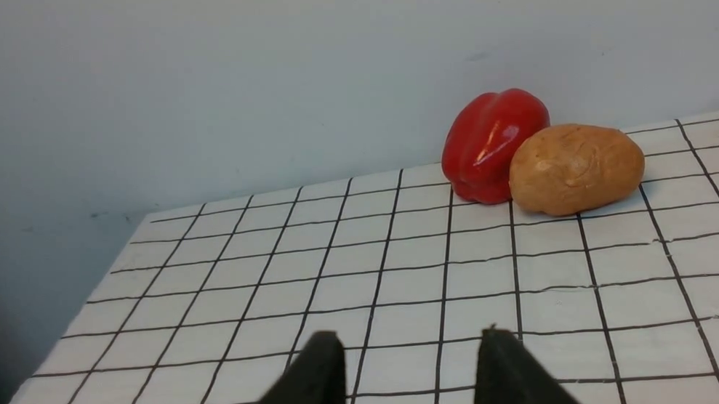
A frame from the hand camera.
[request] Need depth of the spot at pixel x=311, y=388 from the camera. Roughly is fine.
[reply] It's 9 centimeters away.
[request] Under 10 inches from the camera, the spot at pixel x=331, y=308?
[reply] No
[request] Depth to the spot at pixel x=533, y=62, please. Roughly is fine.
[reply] Looks like 53 centimeters.
